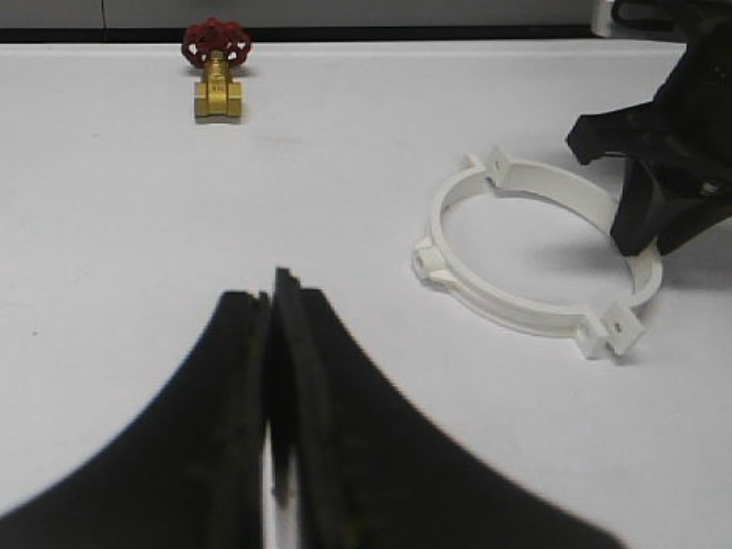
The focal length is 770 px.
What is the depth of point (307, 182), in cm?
50.3
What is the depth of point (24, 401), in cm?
37.4
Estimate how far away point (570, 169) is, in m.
0.525
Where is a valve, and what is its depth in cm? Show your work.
Location: (216, 46)
Edge pixels: (216, 19), (216, 116)
Apparent span = 116 − 19 = 97 px
Actual span ≈ 7.2 cm
Distance = focal length × actual span ÷ apparent span = 770 × 7.2 ÷ 97 = 57.2 cm
